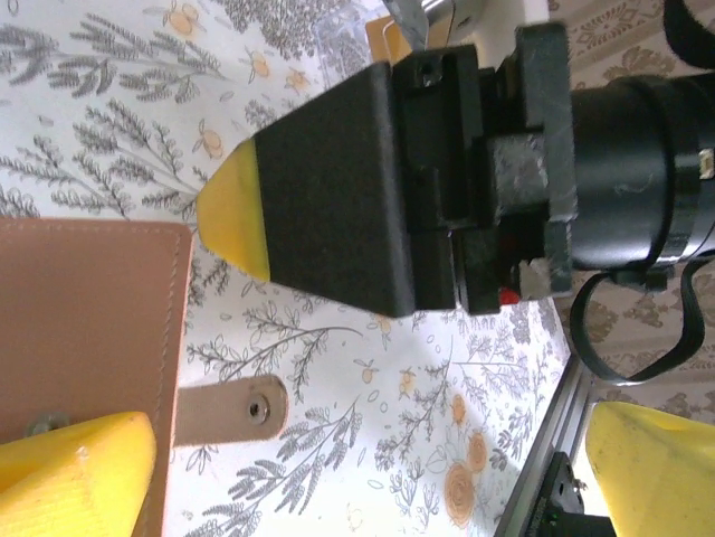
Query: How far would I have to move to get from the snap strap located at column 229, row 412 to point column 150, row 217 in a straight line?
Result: about 0.085 m
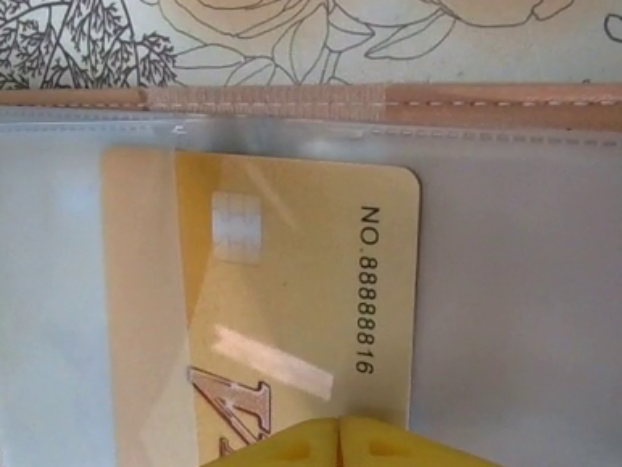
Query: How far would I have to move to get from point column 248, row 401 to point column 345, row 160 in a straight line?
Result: about 0.047 m
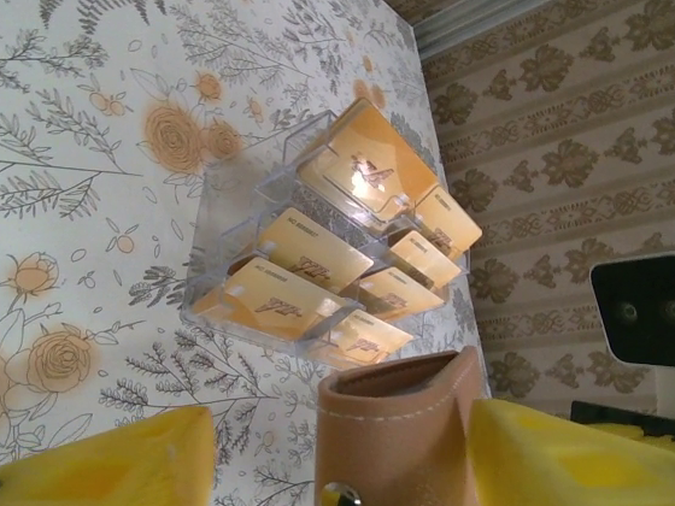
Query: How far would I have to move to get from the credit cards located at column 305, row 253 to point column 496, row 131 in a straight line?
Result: about 0.532 m
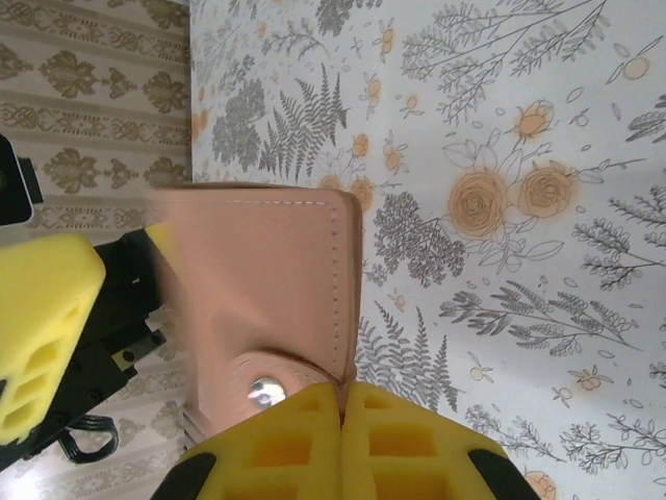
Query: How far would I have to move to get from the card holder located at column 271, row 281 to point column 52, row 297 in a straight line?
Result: about 0.054 m
